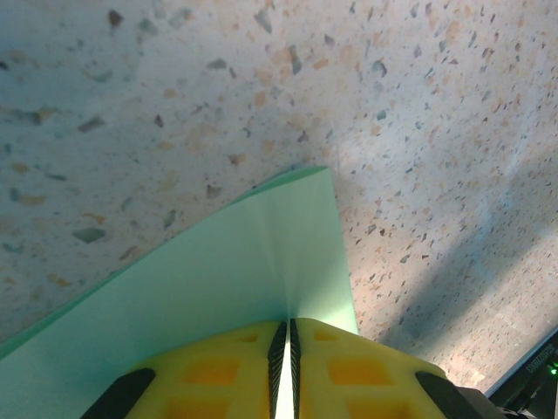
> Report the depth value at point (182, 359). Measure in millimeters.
Point (182, 359) sits about 67 mm away.
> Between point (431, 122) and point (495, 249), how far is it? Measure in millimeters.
Best guess: 98 mm.
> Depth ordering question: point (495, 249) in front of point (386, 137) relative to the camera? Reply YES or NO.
NO.
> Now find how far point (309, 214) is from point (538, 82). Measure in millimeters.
Around 94 mm.
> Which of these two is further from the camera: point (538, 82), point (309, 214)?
I'd go with point (538, 82).
